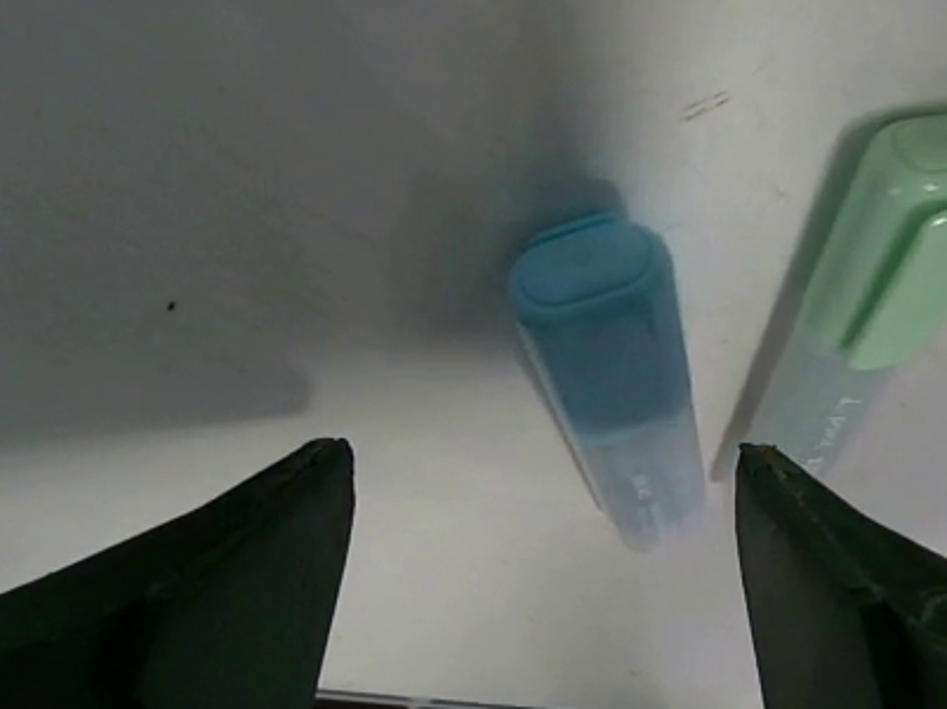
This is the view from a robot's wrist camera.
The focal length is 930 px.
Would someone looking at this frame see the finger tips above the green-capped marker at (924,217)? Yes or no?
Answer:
No
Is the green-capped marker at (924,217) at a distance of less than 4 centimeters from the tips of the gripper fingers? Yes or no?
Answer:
No
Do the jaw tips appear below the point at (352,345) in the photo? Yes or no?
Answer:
Yes
